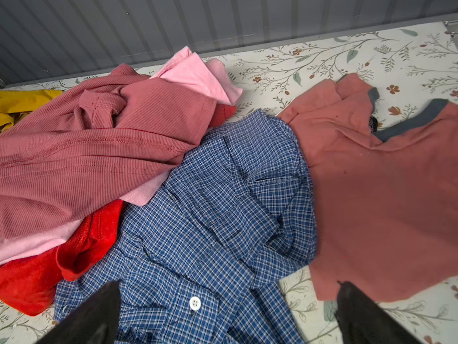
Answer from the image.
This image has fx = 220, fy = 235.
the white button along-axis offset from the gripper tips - 84 millimetres
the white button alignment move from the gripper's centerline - Left by 35 millimetres; down by 133 millimetres
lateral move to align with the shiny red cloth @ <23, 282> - Left by 226 millimetres
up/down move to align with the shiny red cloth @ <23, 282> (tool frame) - Down by 127 millimetres
